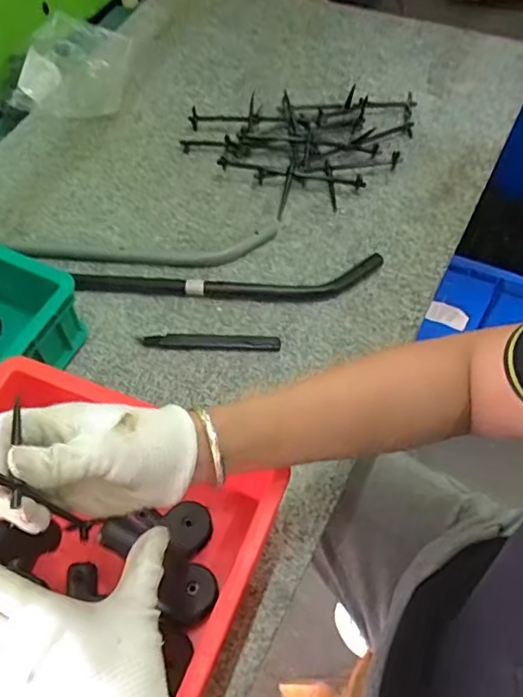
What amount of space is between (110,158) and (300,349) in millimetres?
375

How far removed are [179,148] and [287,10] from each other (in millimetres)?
320

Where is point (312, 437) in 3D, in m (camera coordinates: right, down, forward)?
(0.034, 0.060, 0.384)

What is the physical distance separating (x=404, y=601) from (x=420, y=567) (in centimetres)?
3.4

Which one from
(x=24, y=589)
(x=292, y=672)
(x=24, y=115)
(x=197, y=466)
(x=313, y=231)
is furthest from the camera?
(x=292, y=672)

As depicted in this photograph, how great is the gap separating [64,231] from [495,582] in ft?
1.91

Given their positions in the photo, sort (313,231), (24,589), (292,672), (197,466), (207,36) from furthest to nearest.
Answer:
(292,672), (207,36), (313,231), (197,466), (24,589)

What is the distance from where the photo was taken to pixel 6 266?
554 millimetres

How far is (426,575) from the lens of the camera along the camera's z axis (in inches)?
20.14

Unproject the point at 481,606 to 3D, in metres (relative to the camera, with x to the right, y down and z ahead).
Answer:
(0.119, 0.141, 0.310)

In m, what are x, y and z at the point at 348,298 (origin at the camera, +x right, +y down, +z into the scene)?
(0.089, -0.049, 0.621)

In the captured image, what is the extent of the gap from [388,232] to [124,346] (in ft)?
1.04

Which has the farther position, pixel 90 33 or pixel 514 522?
pixel 90 33

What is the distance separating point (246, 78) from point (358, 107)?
0.569 feet

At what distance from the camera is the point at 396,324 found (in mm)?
606

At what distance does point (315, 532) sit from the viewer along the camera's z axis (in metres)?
0.48

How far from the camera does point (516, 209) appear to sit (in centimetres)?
137.8

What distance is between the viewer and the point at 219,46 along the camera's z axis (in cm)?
88.6

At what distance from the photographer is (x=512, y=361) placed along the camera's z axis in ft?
1.26

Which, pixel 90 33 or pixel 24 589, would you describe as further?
pixel 90 33

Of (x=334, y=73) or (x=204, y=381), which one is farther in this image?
(x=334, y=73)

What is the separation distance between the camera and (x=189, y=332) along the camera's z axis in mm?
600

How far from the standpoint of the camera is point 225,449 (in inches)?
14.13
